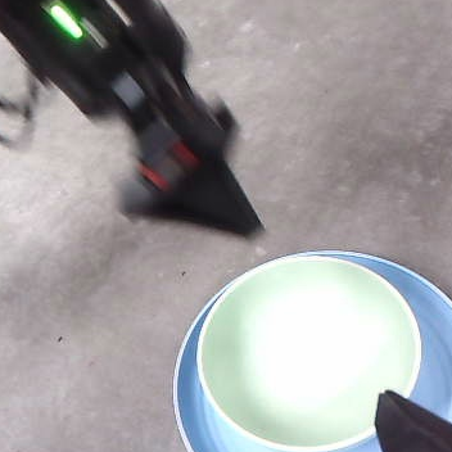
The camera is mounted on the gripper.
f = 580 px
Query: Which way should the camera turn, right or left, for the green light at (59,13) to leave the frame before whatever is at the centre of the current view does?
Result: Right.
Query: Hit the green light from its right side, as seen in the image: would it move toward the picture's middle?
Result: No.
